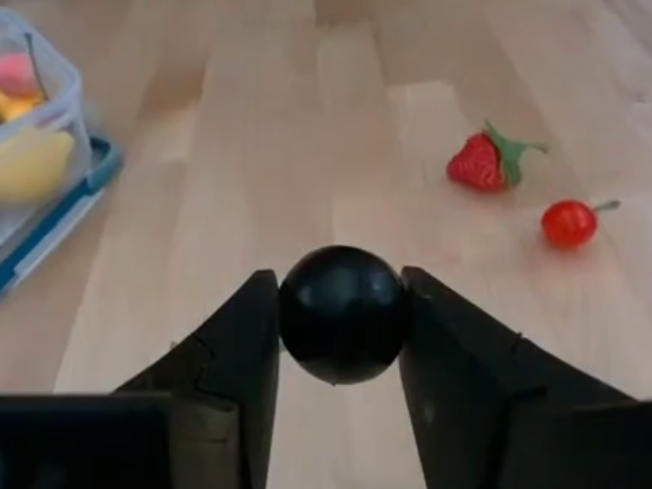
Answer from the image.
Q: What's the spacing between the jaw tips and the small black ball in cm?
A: 2.0
